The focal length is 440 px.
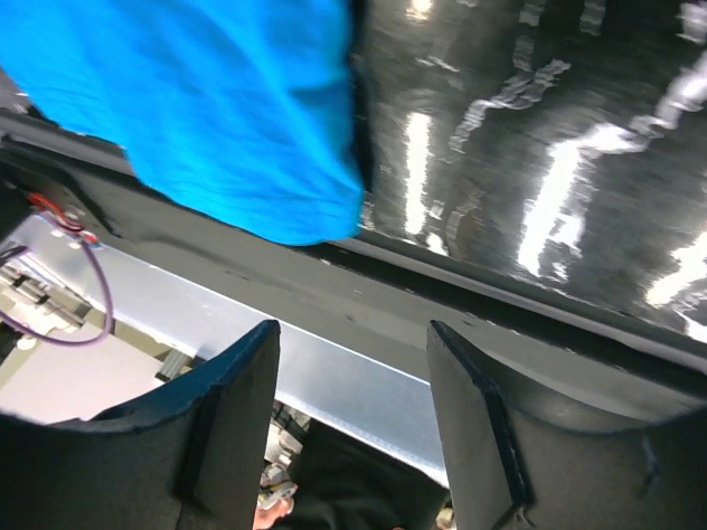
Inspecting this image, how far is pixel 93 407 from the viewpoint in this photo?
2.112 metres

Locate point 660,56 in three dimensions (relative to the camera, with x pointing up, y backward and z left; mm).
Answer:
(47, -97, -69)

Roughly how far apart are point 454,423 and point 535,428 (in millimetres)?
51

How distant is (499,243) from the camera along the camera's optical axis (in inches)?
6.79

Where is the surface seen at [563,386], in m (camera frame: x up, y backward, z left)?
(-0.067, -0.240, -0.116)

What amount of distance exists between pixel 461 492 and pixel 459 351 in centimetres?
3.3

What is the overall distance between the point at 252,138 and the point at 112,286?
1.798 ft

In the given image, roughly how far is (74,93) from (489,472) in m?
0.238

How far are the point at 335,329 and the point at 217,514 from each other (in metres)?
0.244

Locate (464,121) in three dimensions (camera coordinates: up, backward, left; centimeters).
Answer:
(4.4, -13.5, -3.4)

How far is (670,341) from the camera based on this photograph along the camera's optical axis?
0.183 m

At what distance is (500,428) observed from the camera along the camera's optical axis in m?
0.075

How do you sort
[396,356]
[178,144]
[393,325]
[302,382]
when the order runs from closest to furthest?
[178,144]
[393,325]
[396,356]
[302,382]

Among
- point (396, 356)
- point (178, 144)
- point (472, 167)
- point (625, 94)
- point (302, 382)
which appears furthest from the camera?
point (302, 382)

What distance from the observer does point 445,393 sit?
11.9 centimetres

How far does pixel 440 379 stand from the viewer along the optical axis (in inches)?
5.04

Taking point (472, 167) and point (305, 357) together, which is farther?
point (305, 357)

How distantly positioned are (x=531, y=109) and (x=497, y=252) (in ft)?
0.225

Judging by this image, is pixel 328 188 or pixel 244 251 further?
pixel 244 251

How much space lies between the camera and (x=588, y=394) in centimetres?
23.5

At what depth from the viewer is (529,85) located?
0.116m

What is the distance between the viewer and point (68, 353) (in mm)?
2188

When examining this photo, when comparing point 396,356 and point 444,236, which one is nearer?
point 444,236
